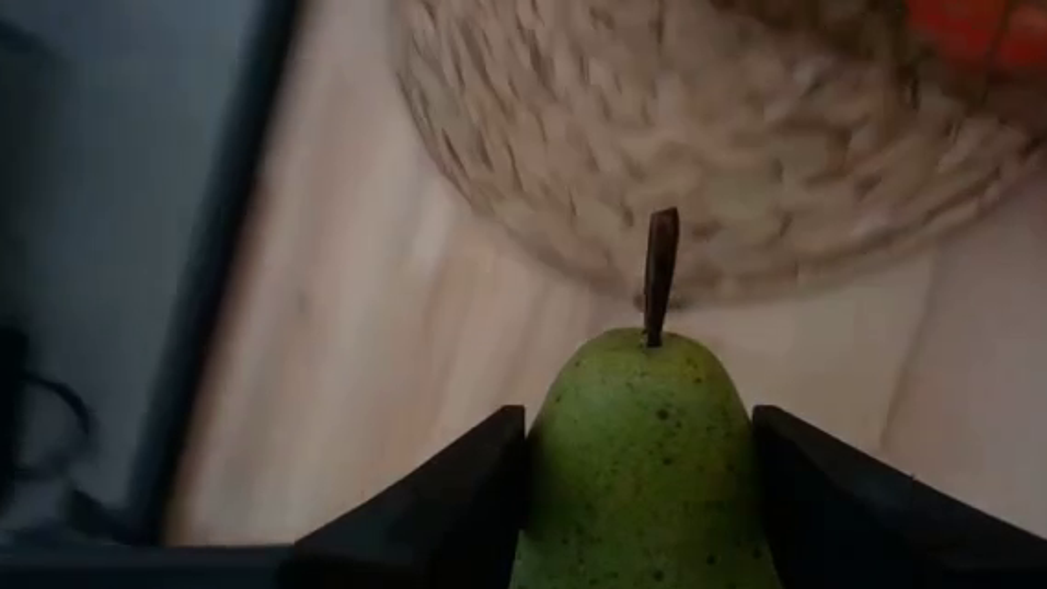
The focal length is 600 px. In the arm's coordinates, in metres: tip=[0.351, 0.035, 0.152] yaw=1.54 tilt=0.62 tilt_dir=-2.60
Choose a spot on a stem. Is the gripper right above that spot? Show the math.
Stem: pixel (659, 278)
Where the gripper would land: (647, 440)
Error right in the picture ≈ 0.005 m
Error up in the picture ≈ 0.028 m
Picture right, in the arm's axes = (cos(yaw), sin(yaw)) = (cos(1.54), sin(1.54)) = (0.031, 1.000)
Picture up, in the arm's axes = (-sin(yaw), cos(yaw)) = (-1.000, 0.031)
Move = error right · picture right + error up · picture up = 0.005 · (0.031, 1.000) + 0.028 · (-1.000, 0.031) = (-0.028, 0.006) m
Target = tip + move = (0.351, 0.035) + (-0.028, 0.006) = (0.323, 0.041) m
Length of the move = √((-0.028)² + 0.006²) = 0.029 m
Lined up (within 0.02 m)? 0.029 ≥ 0.02, so no
